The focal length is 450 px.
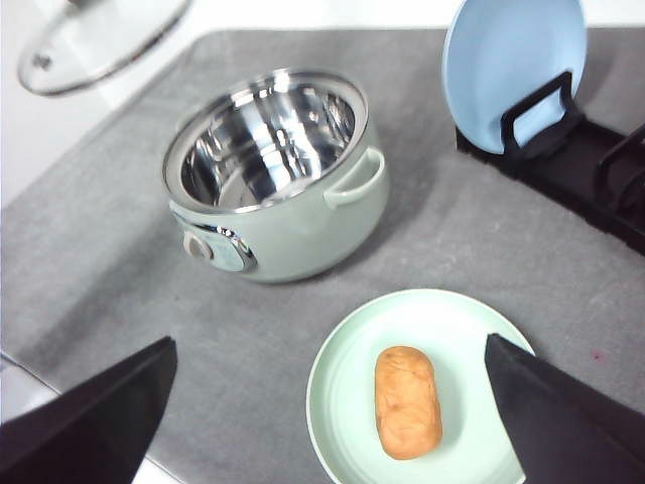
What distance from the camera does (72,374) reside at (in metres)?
0.53

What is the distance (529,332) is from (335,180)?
0.23 metres

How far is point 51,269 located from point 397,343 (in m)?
0.53

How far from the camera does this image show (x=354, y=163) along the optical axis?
0.45m

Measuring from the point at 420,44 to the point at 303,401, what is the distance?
0.63m

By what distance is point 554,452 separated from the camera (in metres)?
0.09

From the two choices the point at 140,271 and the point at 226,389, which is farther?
the point at 140,271

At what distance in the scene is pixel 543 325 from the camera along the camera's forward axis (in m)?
0.42

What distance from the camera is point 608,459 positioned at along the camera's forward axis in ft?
0.25

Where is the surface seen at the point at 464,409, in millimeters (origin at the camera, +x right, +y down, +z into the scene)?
(112, 143, 386)

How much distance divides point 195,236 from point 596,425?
1.430 feet

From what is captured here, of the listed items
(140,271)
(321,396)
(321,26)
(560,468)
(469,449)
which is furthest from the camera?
(321,26)

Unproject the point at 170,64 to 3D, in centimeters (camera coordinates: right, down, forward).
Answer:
(-35.9, -39.6, 102.7)

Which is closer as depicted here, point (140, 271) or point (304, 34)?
point (140, 271)

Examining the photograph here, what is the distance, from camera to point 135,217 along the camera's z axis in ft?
2.28

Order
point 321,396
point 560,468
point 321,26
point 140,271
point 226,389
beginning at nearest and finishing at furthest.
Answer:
1. point 560,468
2. point 321,396
3. point 226,389
4. point 140,271
5. point 321,26

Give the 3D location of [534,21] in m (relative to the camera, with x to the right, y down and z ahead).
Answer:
(0.232, -0.250, 0.522)

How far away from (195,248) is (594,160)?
0.45m

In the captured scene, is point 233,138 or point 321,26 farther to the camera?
point 321,26

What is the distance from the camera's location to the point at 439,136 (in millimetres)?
623

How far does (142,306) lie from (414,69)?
547mm

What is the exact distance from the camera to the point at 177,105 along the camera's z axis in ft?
2.92

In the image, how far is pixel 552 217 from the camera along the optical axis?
49.0cm
